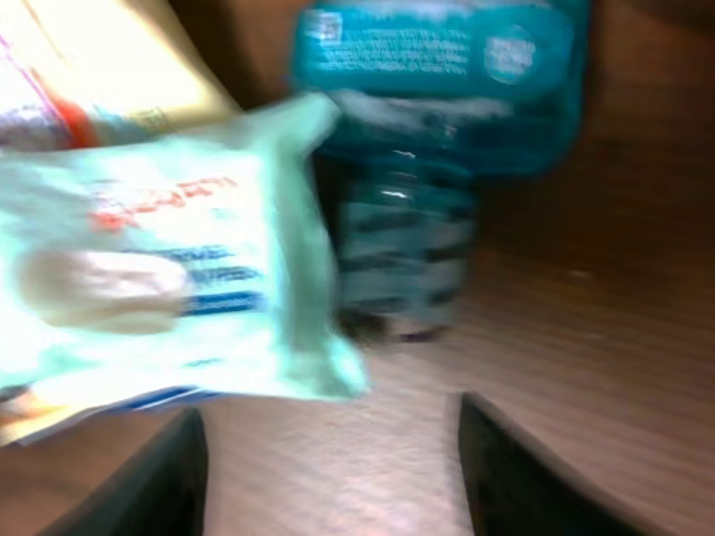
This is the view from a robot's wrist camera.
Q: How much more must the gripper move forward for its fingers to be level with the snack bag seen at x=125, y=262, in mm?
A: 40 mm
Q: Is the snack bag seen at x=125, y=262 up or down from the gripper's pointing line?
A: up
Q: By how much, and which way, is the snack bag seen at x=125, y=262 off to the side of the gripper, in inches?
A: left 1.9 in
